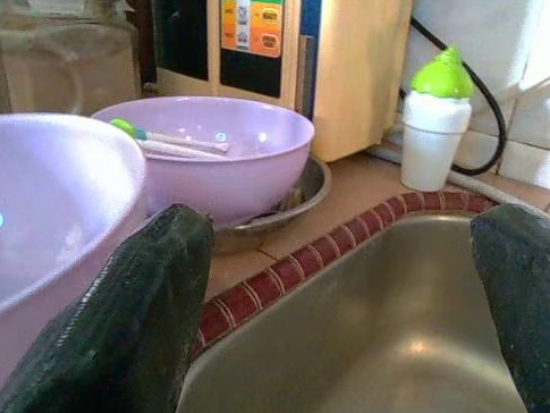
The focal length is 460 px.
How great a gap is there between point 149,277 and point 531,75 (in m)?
0.422

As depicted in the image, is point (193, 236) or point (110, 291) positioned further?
point (193, 236)

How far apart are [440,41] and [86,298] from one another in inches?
17.25

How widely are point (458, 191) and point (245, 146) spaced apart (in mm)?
192

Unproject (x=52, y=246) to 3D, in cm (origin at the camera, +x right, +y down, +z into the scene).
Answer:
(-10.6, 1.9, 22.5)

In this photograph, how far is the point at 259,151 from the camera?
33.1cm

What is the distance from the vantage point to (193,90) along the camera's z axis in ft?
1.432

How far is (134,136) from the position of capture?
272mm

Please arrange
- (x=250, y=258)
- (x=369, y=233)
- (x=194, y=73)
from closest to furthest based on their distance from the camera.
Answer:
1. (x=250, y=258)
2. (x=369, y=233)
3. (x=194, y=73)

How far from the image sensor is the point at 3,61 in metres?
0.361

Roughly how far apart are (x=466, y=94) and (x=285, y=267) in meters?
0.203

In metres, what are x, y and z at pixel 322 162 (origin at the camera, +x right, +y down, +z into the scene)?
(0.036, -0.033, 0.336)

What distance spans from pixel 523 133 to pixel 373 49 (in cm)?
16.6

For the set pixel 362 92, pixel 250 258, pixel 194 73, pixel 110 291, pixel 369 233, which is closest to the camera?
pixel 110 291

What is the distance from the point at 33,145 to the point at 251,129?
15.8 centimetres

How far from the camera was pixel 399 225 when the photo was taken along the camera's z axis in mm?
357

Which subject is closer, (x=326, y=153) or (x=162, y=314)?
(x=162, y=314)

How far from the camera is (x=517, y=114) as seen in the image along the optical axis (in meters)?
0.403

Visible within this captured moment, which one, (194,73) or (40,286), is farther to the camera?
(194,73)

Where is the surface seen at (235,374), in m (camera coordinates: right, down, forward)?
(-0.021, 0.088, 0.244)

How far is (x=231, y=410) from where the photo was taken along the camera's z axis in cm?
24.3

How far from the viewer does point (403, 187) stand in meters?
0.391

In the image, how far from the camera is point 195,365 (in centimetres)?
22.0
